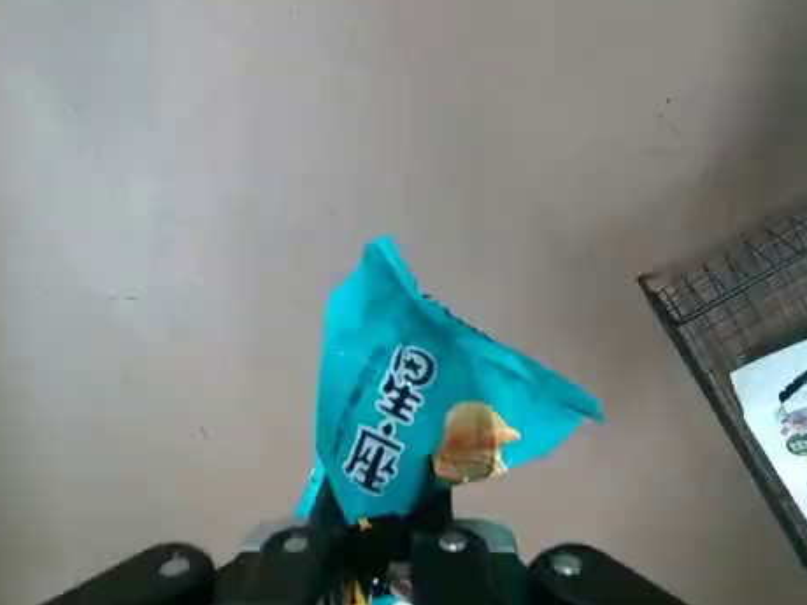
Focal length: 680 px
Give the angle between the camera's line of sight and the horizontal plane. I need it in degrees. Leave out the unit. 66
